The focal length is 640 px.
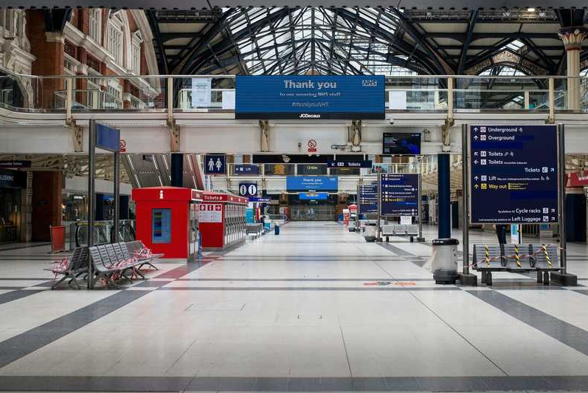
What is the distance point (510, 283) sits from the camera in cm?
1363

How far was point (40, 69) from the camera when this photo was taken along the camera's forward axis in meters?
29.4

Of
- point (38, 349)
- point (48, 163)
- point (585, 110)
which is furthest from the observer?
point (48, 163)

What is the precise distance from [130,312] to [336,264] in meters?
9.32

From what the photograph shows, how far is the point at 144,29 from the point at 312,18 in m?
12.2

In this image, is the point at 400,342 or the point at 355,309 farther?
the point at 355,309

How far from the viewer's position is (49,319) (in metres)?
9.41

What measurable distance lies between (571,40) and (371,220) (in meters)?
16.7

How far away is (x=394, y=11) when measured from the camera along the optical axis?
41012 mm

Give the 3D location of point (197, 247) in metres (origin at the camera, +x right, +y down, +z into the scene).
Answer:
(-3.11, 1.62, 20.87)

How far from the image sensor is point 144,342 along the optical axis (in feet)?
25.3

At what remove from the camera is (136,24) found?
45.0 meters

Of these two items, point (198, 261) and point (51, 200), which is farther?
point (51, 200)

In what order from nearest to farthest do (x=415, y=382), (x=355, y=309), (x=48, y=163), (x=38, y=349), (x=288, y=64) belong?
1. (x=415, y=382)
2. (x=38, y=349)
3. (x=355, y=309)
4. (x=48, y=163)
5. (x=288, y=64)

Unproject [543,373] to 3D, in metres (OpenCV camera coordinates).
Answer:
(2.41, 1.70, 6.18)

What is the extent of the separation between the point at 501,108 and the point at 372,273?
7.94 metres

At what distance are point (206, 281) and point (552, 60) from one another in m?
36.0

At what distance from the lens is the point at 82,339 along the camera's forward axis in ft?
26.0

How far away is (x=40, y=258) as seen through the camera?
68.4 feet

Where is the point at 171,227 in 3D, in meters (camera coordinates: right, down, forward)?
(-3.69, 0.94, 19.57)

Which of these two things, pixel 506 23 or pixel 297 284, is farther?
pixel 506 23

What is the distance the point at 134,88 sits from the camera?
2059cm

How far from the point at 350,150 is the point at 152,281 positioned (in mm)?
8979
